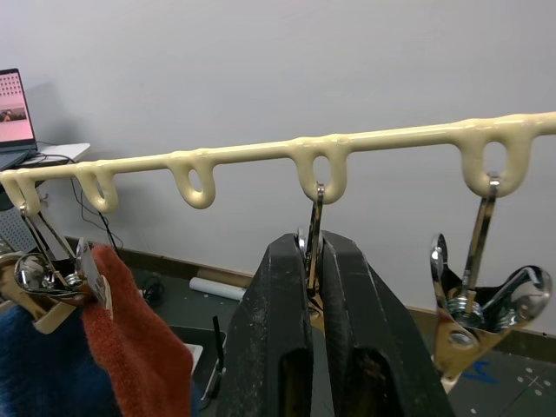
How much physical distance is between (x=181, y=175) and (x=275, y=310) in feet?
0.216

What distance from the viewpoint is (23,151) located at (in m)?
0.950

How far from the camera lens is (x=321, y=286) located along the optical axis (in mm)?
92

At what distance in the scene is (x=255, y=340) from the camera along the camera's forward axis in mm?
61

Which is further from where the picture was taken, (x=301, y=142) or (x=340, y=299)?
(x=301, y=142)

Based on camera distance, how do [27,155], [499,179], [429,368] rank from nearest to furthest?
[429,368]
[499,179]
[27,155]

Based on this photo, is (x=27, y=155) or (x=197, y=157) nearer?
(x=197, y=157)

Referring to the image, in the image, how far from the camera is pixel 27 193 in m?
0.130

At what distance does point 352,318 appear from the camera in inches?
2.55

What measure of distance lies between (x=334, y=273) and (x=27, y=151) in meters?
1.145

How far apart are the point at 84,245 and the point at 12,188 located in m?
0.037

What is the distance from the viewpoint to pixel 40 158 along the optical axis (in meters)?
0.952

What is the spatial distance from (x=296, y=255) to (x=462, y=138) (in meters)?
0.054

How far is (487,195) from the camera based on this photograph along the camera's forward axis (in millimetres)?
94

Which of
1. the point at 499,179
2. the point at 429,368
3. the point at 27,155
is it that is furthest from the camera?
the point at 27,155

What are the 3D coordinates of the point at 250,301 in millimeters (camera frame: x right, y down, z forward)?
(-6, 20, 71)

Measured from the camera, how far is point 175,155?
112mm

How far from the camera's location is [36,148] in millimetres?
970

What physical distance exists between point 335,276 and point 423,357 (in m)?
0.024

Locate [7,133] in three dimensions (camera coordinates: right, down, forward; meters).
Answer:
(-0.778, -0.209, 0.961)

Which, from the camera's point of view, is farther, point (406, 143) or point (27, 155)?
point (27, 155)

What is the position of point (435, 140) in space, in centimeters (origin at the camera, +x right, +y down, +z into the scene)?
(4.3, -1.8, 9.2)
